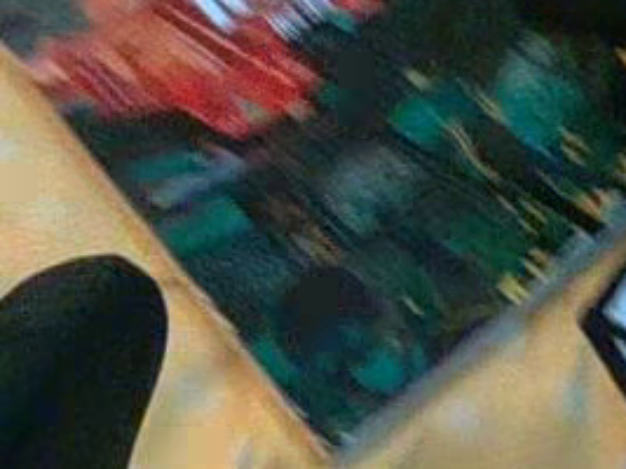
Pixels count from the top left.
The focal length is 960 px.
Q1. Is the spot at pixel (214, 155) or is the spot at pixel (109, 298) the farther one from the camera?
A1. Of the spot at pixel (214, 155) and the spot at pixel (109, 298), the camera is farther from the spot at pixel (214, 155).

Q2. Given 8 inches, is the spot at pixel (395, 284) nearer the camera than that? Yes or no?
A2. no

Q3. In this photo, does the spot at pixel (33, 73) lie less than 6 inches from the point the shot was taken from? Yes or no?
A3. no

